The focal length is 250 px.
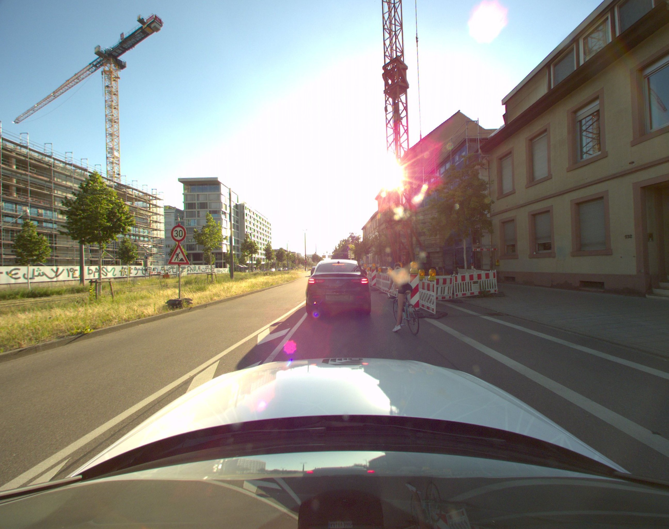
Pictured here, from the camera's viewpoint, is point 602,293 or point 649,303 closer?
point 649,303

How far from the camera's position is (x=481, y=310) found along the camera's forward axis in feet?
27.1

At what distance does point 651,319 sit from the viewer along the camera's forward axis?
18.9 ft

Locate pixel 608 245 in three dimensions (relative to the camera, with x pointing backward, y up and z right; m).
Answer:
(-9.18, 0.65, 9.87)

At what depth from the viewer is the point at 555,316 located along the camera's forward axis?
22.4 feet

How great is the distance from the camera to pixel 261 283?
63.3 ft

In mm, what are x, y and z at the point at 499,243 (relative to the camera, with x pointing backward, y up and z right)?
(-15082, 1162, 9671)

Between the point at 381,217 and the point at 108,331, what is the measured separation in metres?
46.9

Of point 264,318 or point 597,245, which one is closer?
point 264,318

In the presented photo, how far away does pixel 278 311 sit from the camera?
8.40 m

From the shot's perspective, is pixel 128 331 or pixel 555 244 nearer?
pixel 128 331

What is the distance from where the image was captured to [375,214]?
52255 mm

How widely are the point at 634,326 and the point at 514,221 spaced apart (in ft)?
32.7

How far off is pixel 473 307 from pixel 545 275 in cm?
594

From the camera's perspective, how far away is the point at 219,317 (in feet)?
24.5

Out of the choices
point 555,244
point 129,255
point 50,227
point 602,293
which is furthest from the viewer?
point 50,227

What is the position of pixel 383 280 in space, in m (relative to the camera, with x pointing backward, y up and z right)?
(-13.42, -0.94, 2.37)

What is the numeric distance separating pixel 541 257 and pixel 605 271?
287 centimetres

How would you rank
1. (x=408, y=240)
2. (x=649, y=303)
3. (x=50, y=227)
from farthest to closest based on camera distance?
(x=50, y=227) → (x=408, y=240) → (x=649, y=303)

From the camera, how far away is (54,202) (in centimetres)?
4155

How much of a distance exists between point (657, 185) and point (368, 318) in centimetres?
1026

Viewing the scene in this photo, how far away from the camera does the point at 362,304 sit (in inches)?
285

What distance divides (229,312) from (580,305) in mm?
11124
